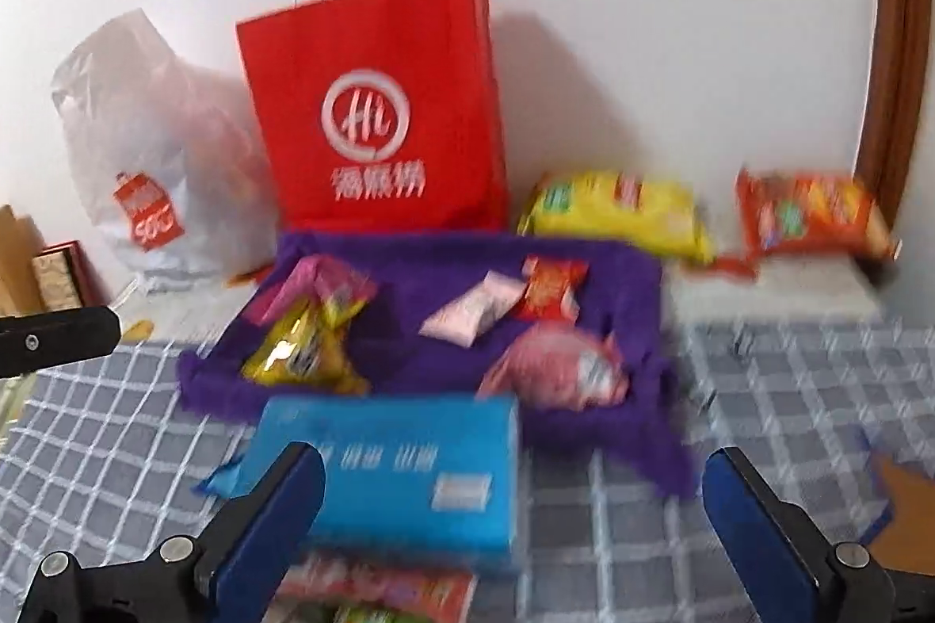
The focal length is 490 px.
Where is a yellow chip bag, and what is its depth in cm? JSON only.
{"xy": [615, 211], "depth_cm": 46.1}
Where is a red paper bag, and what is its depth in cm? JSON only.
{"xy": [377, 124], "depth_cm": 40.0}
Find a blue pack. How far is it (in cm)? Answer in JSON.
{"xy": [393, 472], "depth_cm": 22.8}
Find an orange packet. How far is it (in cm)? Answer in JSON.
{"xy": [805, 219], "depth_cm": 44.7}
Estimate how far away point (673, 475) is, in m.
0.269
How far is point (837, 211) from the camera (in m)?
0.445
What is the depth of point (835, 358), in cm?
33.4
